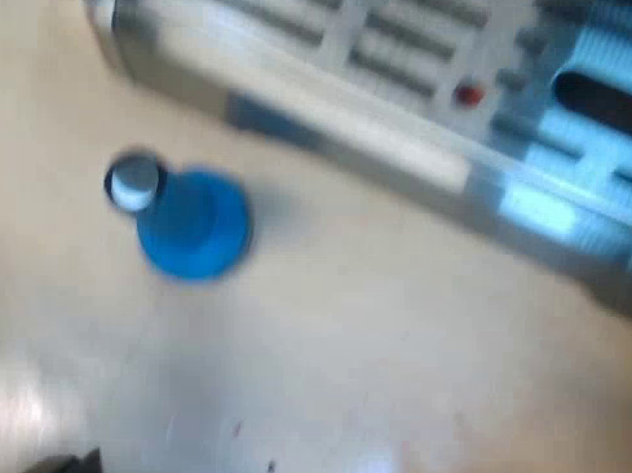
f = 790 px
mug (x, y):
No mug visible
pixel of the blue tamper:
<190, 221>
pale wooden table pixel:
<381, 361>
coffee machine position in the image:
<472, 128>
